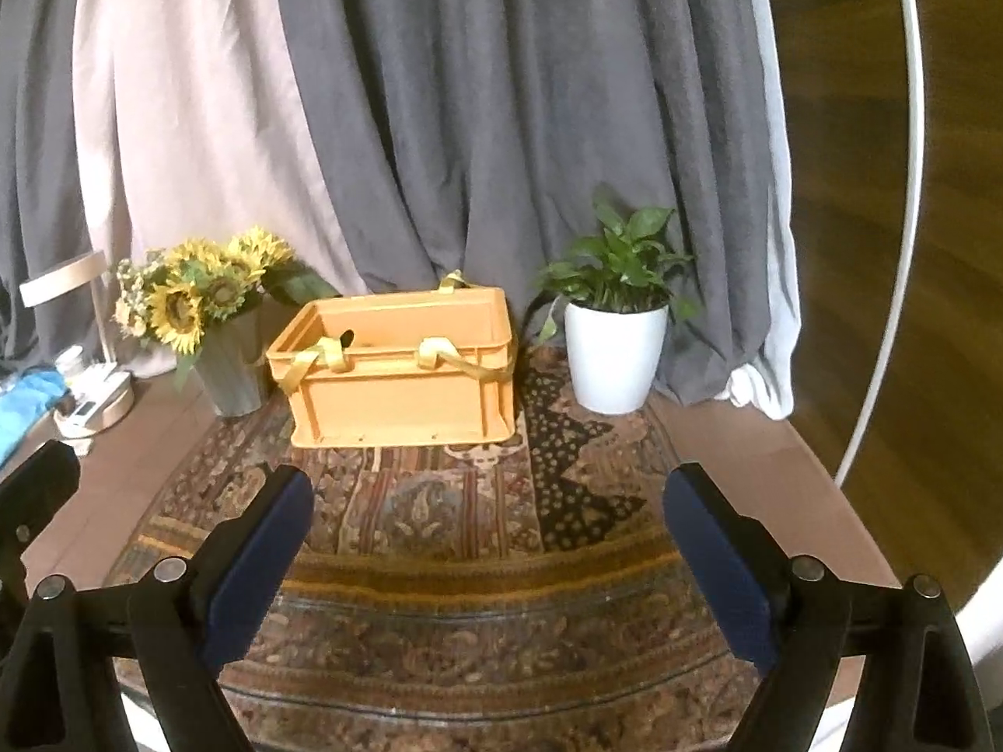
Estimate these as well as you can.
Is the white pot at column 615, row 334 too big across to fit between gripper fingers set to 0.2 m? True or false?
false

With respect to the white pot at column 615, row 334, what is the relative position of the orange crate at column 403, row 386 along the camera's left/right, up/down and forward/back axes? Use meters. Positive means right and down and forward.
-0.258, 0.062, -0.013

